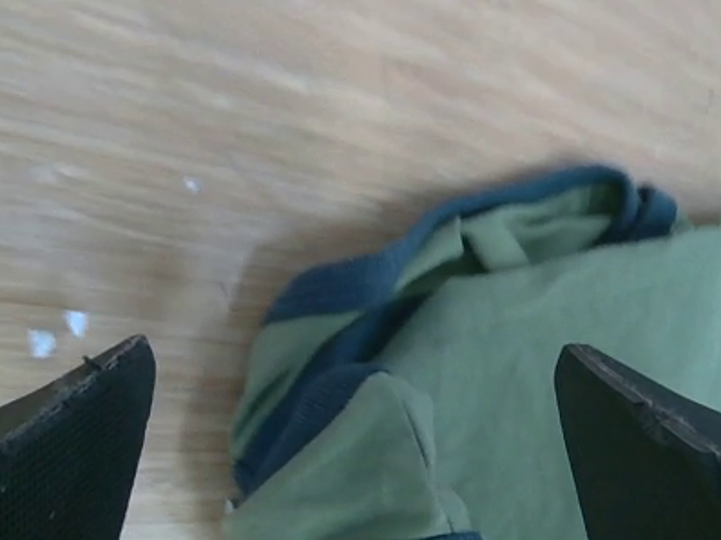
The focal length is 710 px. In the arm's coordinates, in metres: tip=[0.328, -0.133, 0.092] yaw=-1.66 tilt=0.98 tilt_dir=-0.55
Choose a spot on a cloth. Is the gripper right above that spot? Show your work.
Cloth: at (404, 530)
Spot straight below the gripper: (213, 323)
Offset right in the picture ~ 0.021 m
Offset up in the picture ~ -0.045 m
Picture right, in the arm's axes = (cos(yaw), sin(yaw)) = (cos(-1.66), sin(-1.66)) = (-0.089, -0.996)
Picture up, in the arm's axes = (-sin(yaw), cos(yaw)) = (0.996, -0.089)
Move = offset right * picture right + offset up * picture up = 0.021 * (-0.089, -0.996) + (-0.045) * (0.996, -0.089) = (-0.047, -0.017) m
Goal = tip + move = (0.328, -0.133) + (-0.047, -0.017) = (0.281, -0.150) m
Length of the move = sqrt((-0.047)**2 + (-0.017)**2) = 0.050 m
Lined up (within 0.02 m)? 0.050 >= 0.02, so no
